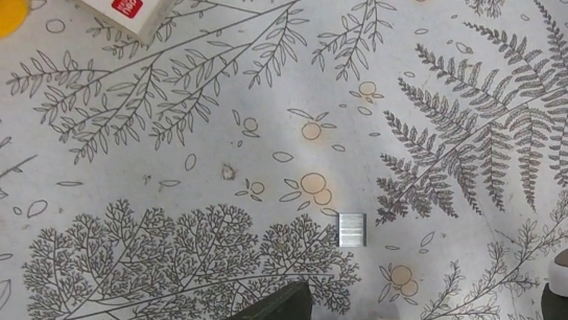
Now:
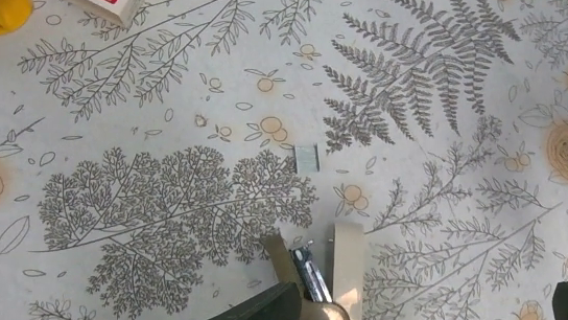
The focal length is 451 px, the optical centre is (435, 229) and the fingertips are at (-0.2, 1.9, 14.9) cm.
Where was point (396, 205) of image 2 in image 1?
[450, 293]
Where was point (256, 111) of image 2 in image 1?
[297, 164]
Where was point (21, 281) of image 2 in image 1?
out of view
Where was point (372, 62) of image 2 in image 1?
[444, 111]
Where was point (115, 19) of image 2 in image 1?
[133, 33]
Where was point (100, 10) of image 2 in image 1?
[115, 22]
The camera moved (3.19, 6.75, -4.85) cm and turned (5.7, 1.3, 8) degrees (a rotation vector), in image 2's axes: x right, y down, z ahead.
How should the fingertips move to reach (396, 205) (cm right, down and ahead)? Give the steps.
In image 1: (450, 293)
Lens distortion: small
Corrected for the turn = (450, 293) rotated by (-5.7, -1.3, -8) degrees = (452, 337)
Shift in y = 337 - 205 = 132 px
Pixels from centre = 337 - 229 = 108 px
Depth = (focal length × move down - pixels from centre × move ahead) / shift = (451 × 6.75 - 108 × (-4.85)) / 132 = (3044.25 - (-523.8)) / 132 = 3568.05 / 132 = 27.0 cm
Right of the camera = (x - centre x) × depth / focal length = (396 - 435) × 27.0 / 451 = -2.3 cm
Down from the camera = (y - centre y) × depth / focal length = (205 - 229) × 27.0 / 451 = -1.4 cm
From the fingertips = (right, down, depth) - fingertips = (-2.3, -1.4, 27.0) - (-0.2, 1.9, 14.9) = (-2.1, -3.3, 12.1) cm
Between the fingers? no
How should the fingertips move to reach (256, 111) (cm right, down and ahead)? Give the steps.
In image 1: (297, 164)
Lens distortion: small
Corrected for the turn = (297, 164) rotated by (-5.7, -1.3, -8) degrees = (282, 229)
Shift in y = 229 - 111 = 118 px
Pixels from centre = 229 - 229 = 0 px
Depth = (focal length × move down - pixels from centre × move ahead) / shift = (451 × 6.75 - 0 × (-4.85)) / 118 = (3044.25 - 0) / 118 = 3044.25 / 118 = 25.8 cm
Right of the camera = (x - centre x) × depth / focal length = (256 - 435) × 25.8 / 451 = -10.2 cm
Down from the camera = (y - centre y) × depth / focal length = (111 - 229) × 25.8 / 451 = -6.8 cm
From the fingertips = (right, down, depth) - fingertips = (-10.2, -6.8, 25.8) - (-0.2, 1.9, 14.9) = (-10.0, -8.7, 10.9) cm
Between the fingers? no
